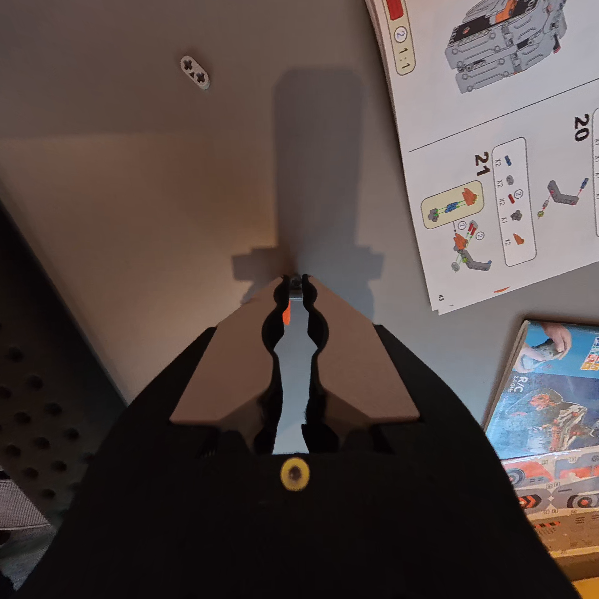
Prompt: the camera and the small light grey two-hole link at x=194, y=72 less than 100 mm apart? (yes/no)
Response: No.

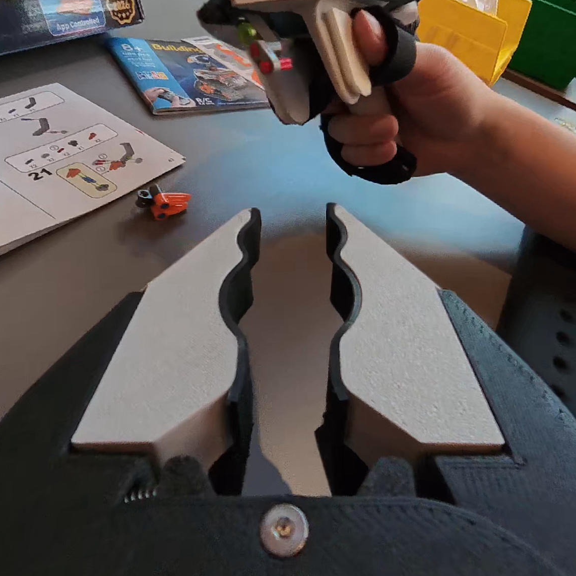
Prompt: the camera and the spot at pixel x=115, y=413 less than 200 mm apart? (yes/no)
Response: Yes.

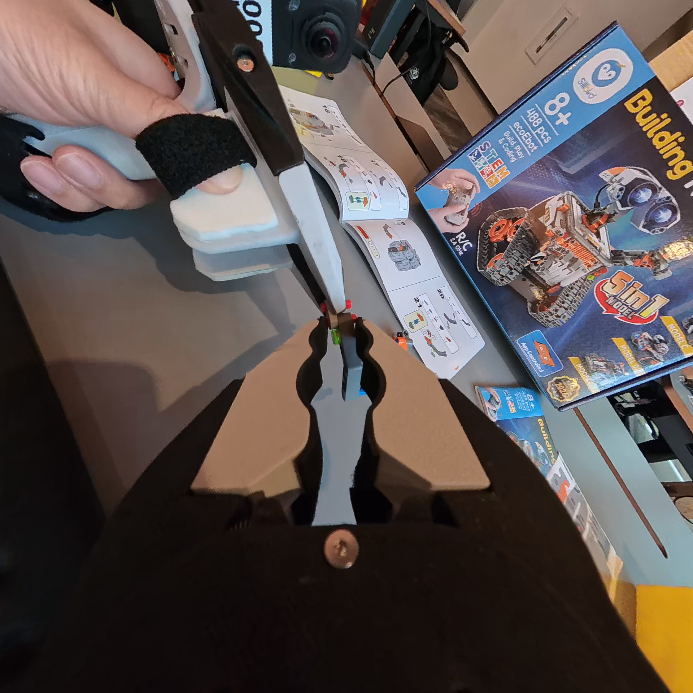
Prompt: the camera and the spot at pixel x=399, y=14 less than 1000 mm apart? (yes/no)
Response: Yes.

